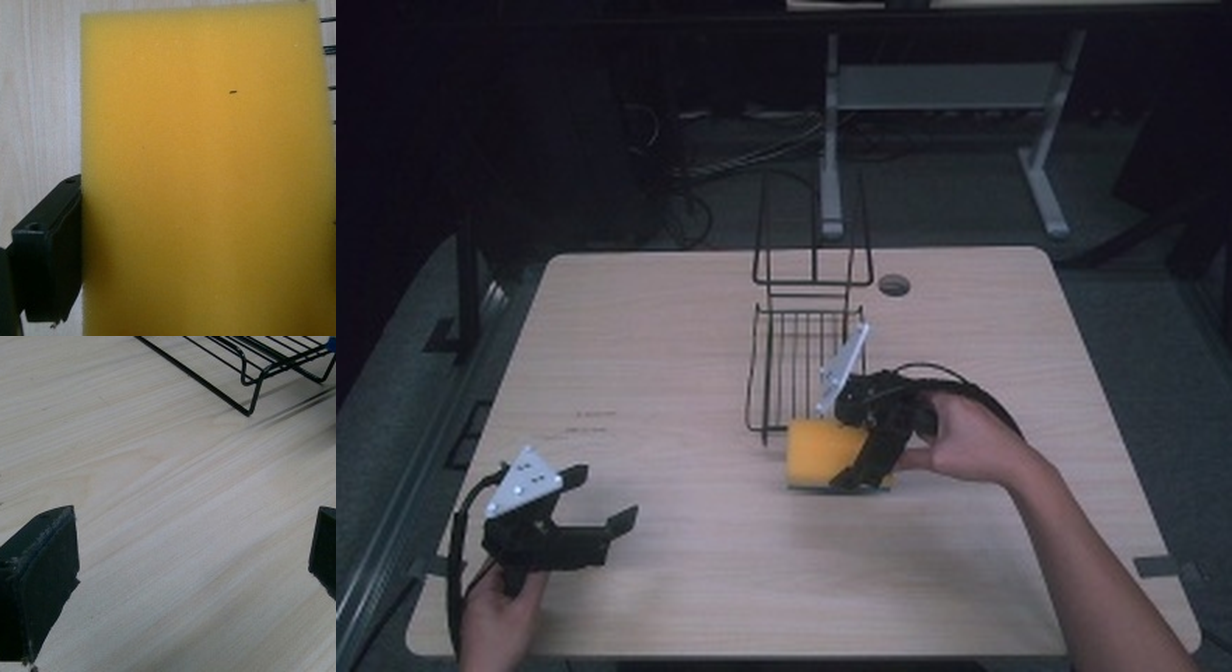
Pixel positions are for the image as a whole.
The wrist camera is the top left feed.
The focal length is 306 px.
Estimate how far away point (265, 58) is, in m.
0.08
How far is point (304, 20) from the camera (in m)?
0.08
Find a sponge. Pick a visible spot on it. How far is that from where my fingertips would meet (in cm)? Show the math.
Where the fingertips would meet: pixel (198, 185), depth ≈ 11.2 cm
Sponge: pixel (207, 174), depth ≈ 7.5 cm
Ahead = object depth - fingertip depth = 7.5 - 11.2 = -3.7 cm
Right of the fingertips ≈ -0.1 cm
Down from the fingertips ≈ -0.5 cm
Straight-line distance = sqrt(ahead^2 + right^2 + down^2) = sqrt((-3.7)^2 + (-0.1)^2 + (-0.5)^2) = 3.7 cm
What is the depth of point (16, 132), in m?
0.19
